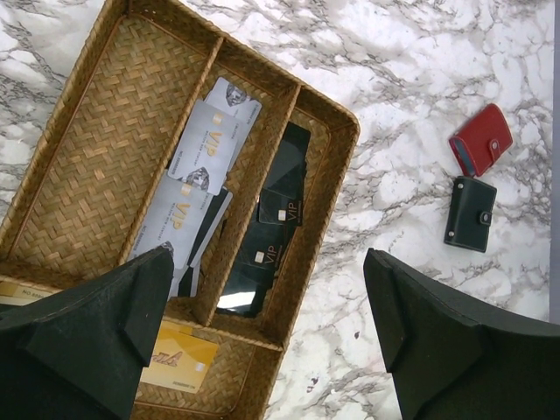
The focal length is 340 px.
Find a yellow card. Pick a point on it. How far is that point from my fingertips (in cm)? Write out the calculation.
Where the fingertips would meet: pixel (267, 257), depth ≈ 14.9 cm
Yellow card: pixel (181, 359), depth ≈ 34.5 cm
Ahead = object depth - fingertip depth = 34.5 - 14.9 = 19.6 cm
Right of the fingertips ≈ -9.6 cm
Down from the fingertips ≈ 12.8 cm
Total distance = √(ahead² + right² + down²) = √(19.6² + (-9.6)² + 12.8²) = 25.3 cm
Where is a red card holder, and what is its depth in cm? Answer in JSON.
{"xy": [481, 142], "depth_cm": 51.3}
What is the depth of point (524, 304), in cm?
61.0
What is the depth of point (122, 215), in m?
0.324
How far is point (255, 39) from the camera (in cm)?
37.8
